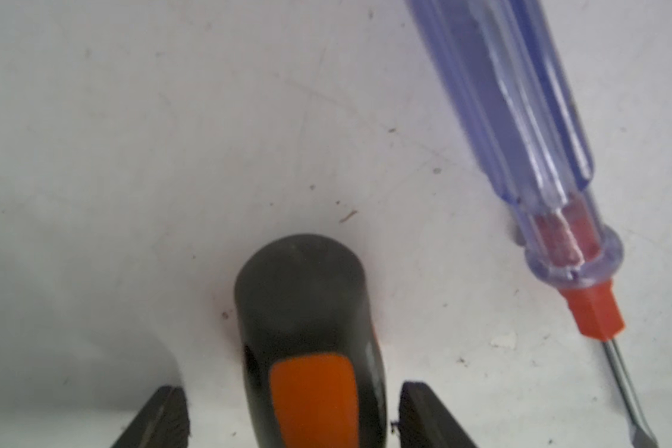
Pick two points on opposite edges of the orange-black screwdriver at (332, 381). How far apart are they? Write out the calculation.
Real span ≈ 2.7 cm
Edge pixels: (246, 392), (383, 376)
Apparent span = √((383 - 246)² + (392 - 376)²) = 138 px
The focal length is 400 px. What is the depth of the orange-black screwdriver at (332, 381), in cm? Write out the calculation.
Distance = focal length × real span / apparent span = 400 × 2.7 / 138 = 7.8 cm
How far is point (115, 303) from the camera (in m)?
0.089
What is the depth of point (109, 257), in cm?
8.6
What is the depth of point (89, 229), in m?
0.083
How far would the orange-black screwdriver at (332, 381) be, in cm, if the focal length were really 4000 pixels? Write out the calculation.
Distance = focal length × real span / apparent span = 4000 × 2.7 / 138 = 78.3 cm
